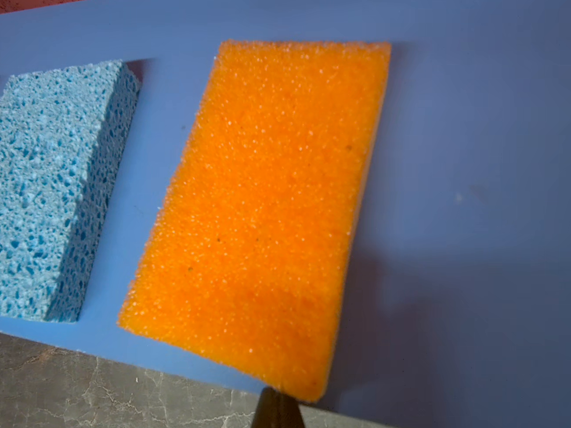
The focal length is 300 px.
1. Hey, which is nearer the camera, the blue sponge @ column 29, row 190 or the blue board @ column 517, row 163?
blue board
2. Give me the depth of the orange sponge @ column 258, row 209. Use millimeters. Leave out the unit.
96
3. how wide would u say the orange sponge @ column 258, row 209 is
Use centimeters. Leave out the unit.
6.6
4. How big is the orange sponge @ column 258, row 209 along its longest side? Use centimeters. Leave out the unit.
11.0
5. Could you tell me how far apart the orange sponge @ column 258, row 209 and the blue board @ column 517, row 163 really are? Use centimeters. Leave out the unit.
9.2
